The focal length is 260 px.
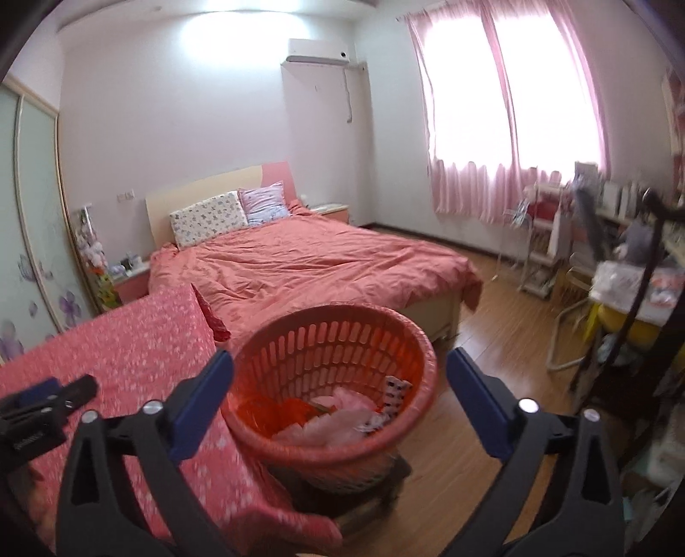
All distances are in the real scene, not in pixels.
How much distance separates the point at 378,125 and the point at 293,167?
119.4 cm

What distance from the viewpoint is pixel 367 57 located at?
2.461 m

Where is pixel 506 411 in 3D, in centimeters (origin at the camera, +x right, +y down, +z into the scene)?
(5.3, 4.2, 6.5)

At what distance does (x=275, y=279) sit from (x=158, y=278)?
976 mm

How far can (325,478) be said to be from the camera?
247 millimetres

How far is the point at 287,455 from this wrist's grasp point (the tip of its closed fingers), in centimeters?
15.7

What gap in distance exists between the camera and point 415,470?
75.1 cm

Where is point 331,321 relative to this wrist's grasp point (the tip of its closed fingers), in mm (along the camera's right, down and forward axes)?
(-19, 32, 319)

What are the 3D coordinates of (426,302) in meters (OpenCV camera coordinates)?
(0.373, 0.094, 1.118)

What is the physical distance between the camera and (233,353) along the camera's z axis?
347mm

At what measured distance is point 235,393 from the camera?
0.295 m

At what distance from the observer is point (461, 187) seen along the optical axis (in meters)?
2.232

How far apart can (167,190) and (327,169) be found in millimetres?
1801

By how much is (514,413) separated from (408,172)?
3061mm

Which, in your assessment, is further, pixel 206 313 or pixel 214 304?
pixel 214 304

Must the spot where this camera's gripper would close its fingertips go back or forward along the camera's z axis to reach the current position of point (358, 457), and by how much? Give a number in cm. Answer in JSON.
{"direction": "forward", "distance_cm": 7.4}

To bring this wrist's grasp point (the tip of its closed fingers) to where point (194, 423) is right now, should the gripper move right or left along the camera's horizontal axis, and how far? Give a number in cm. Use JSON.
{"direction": "left", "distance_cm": 5.2}

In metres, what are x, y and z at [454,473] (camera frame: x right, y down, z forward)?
(0.409, 0.698, 0.698)

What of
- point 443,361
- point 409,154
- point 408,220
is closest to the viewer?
point 443,361

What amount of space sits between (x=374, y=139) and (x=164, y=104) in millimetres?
2491

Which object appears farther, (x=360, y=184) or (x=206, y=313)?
(x=360, y=184)

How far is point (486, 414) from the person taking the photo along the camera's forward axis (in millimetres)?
73

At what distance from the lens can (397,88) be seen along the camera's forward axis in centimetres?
237.4

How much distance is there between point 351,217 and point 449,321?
228.2 cm

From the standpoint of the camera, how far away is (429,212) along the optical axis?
271.4 centimetres

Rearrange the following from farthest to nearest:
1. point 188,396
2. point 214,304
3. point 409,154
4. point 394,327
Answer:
point 409,154 → point 214,304 → point 394,327 → point 188,396
